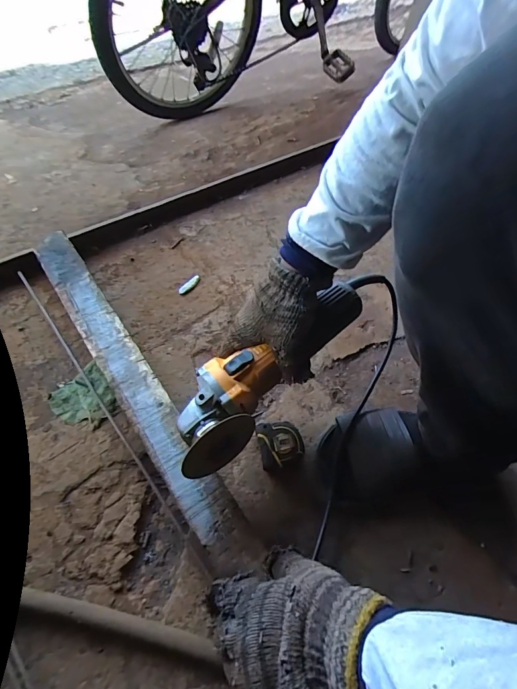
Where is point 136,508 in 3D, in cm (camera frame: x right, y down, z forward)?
(-15.0, 20.2, 46.1)

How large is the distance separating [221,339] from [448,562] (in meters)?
0.42

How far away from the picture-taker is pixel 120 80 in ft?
3.19

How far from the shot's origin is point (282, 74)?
1.44 meters

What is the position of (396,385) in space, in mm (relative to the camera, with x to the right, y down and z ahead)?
(212, 63, 576)

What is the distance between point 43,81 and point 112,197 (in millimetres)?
1283

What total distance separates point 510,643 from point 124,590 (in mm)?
375

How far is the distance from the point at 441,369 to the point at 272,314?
17.4 cm

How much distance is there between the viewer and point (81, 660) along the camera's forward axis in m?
0.38

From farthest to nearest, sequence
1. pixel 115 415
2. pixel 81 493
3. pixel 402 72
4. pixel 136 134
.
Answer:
pixel 136 134 > pixel 115 415 > pixel 81 493 > pixel 402 72

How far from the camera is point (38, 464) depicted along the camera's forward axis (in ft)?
1.59

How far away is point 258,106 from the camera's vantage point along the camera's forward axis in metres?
1.16

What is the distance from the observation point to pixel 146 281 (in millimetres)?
664

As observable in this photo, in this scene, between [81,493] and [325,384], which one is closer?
[81,493]

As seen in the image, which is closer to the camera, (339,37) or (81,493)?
(81,493)

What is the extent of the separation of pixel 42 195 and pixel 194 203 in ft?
1.17

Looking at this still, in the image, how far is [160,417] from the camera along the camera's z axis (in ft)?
1.55

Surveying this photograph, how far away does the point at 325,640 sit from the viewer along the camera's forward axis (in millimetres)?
278

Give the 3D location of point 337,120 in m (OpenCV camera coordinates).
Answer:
(0.220, -0.622, 1.040)

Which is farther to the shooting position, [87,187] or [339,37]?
[339,37]

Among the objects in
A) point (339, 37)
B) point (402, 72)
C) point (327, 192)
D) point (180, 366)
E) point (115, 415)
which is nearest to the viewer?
point (402, 72)

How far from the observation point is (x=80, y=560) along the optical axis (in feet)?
1.41

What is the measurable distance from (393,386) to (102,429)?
42.8cm
